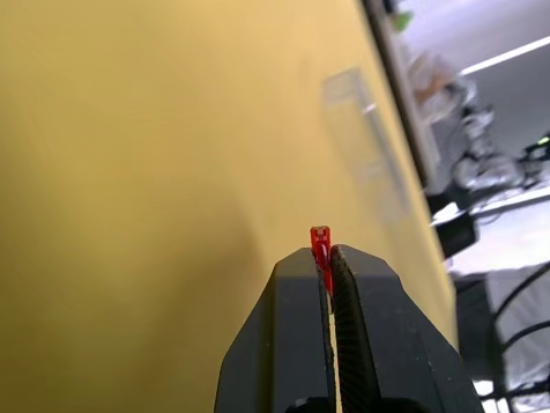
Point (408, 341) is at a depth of 6.5 centimeters.
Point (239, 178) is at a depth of 13.8 centimeters.
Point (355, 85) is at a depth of 26.1 centimeters.
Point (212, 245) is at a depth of 11.2 centimeters.
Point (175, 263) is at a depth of 9.7 centimeters.
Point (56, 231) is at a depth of 7.7 centimeters.
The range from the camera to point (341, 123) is 27.1 centimeters.
